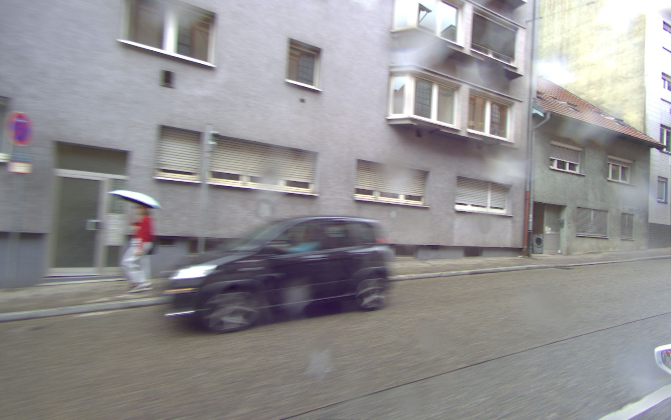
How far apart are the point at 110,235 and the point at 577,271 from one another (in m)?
12.1

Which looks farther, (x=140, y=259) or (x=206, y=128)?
(x=206, y=128)

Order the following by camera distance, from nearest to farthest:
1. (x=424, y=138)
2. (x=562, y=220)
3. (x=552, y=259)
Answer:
(x=424, y=138) < (x=552, y=259) < (x=562, y=220)

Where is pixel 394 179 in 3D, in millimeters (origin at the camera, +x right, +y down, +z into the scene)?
(1848, -1068, 11374)

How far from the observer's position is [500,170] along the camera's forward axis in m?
13.3

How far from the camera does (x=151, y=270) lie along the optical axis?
260 inches

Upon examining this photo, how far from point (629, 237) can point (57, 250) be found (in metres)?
22.9

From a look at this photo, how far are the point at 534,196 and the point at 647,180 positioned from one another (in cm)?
939

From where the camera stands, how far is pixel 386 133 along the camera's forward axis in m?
10.9

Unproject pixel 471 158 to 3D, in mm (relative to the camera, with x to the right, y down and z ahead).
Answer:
(4937, -1910, 12672)

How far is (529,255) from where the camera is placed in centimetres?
1337

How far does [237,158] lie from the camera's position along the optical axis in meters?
8.85

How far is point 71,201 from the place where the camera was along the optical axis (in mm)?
7158

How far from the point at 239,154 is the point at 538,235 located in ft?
43.7

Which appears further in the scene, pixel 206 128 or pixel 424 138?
pixel 424 138

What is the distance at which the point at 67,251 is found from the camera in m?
7.13

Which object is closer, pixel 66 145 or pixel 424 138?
pixel 66 145

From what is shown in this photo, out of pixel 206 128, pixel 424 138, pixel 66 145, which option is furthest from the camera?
pixel 424 138

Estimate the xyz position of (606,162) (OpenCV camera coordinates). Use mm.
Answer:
(13276, -2364, 17024)

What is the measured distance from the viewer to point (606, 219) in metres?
16.5

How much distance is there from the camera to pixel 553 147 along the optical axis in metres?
15.3

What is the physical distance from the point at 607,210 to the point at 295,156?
52.0 ft

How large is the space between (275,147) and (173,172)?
2626mm
